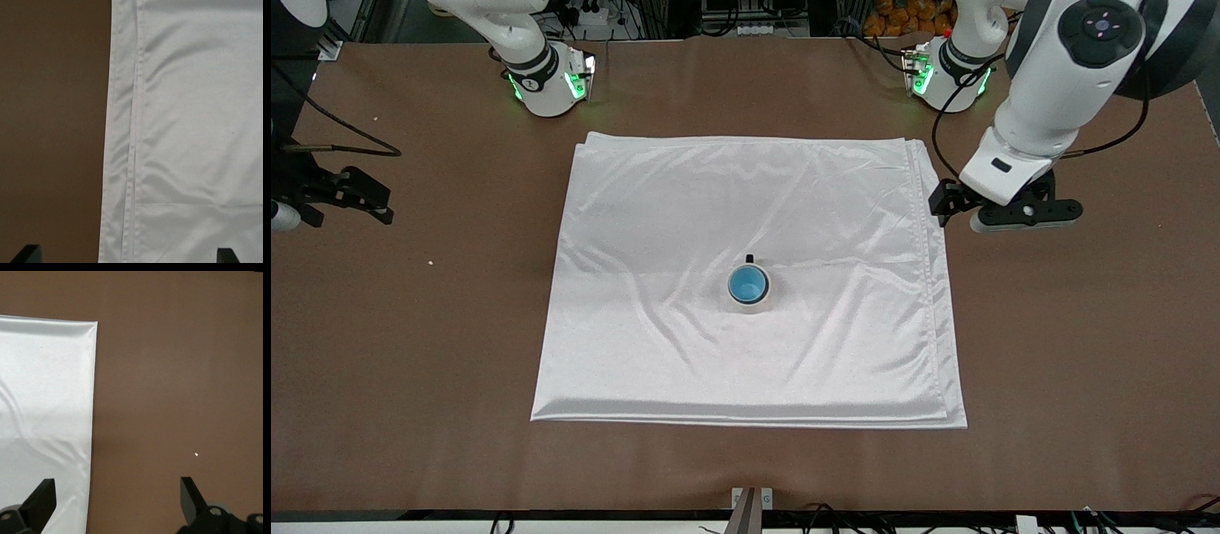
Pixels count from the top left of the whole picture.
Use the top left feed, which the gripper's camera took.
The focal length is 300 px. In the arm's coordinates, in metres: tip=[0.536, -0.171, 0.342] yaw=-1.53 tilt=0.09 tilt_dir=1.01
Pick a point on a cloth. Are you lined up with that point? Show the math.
Cloth: pixel (246, 115)
Spot straight below the gripper: (157, 176)
Error right in the image ≈ 0.149 m
Error up in the image ≈ 0.102 m
Image right, in the arm's axes = (cos(yaw), sin(yaw)) = (cos(-1.53), sin(-1.53)) = (0.041, -0.999)
Image up, in the arm's axes = (-sin(yaw), cos(yaw)) = (0.999, 0.041)
Move = error right × image right + error up × image up = 0.149 × (0.041, -0.999) + 0.102 × (0.999, 0.041) = (0.108, -0.145) m
Goal = tip + move = (0.536, -0.171) + (0.108, -0.145) = (0.644, -0.316) m
Distance to move = √(0.108² + (-0.145)²) = 0.181 m
Lined up (within 0.02 m)? 0.181 ≥ 0.02, so no
